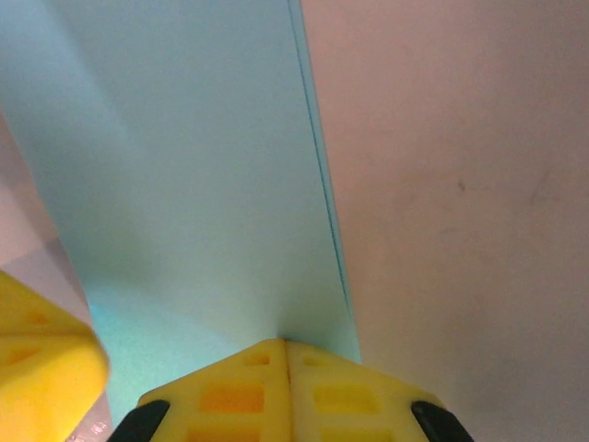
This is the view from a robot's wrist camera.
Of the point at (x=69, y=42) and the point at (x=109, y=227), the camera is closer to the point at (x=69, y=42).
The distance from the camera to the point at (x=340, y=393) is 7.2 centimeters.
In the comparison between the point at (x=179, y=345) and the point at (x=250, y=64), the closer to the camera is the point at (x=250, y=64).
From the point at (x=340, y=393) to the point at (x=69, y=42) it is 9.1 centimeters.
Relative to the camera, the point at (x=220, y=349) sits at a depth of 10.5 centimeters.
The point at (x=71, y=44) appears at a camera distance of 8.0 centimeters.
